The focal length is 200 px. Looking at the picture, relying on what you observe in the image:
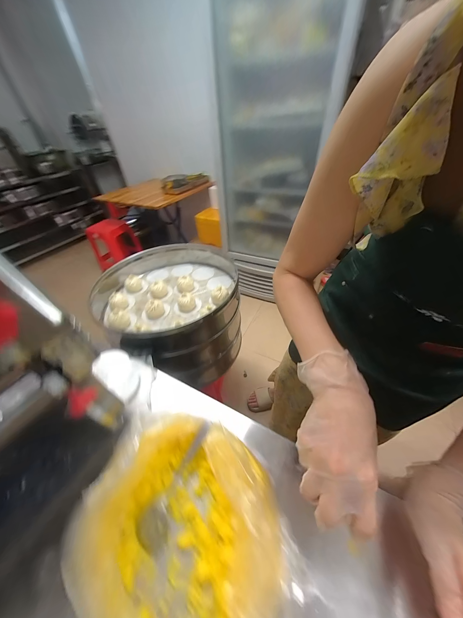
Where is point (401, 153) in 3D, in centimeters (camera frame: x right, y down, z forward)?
(12.8, -11.8, 15.4)

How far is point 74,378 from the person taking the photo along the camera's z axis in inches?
10.53

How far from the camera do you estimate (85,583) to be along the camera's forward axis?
194mm

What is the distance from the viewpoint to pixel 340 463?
200 millimetres

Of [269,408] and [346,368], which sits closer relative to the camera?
[346,368]

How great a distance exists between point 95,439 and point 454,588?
51.2cm

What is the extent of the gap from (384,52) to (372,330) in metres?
0.41

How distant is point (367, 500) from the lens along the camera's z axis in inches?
7.45

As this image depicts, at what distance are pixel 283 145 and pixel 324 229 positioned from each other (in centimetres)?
116.8

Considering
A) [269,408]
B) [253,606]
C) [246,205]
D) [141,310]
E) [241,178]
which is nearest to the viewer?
[253,606]

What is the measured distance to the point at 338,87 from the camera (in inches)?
34.22

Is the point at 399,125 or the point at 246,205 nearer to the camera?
the point at 399,125

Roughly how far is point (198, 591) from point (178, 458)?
136 millimetres

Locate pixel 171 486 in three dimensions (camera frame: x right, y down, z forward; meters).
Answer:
(-0.092, 0.270, 0.310)

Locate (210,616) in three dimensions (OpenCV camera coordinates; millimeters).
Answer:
(-23, 343, 227)

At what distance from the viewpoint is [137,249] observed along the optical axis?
7.658 ft

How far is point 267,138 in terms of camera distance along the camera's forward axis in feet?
3.47

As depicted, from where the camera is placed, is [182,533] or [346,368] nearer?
[346,368]

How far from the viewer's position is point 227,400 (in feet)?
3.77

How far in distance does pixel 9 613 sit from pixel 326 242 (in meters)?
0.70

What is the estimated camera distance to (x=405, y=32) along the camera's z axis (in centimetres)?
15.7

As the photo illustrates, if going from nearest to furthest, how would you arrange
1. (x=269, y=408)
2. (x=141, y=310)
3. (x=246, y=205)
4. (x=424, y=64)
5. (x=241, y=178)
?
1. (x=424, y=64)
2. (x=141, y=310)
3. (x=269, y=408)
4. (x=241, y=178)
5. (x=246, y=205)

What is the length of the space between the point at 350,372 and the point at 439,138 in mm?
215
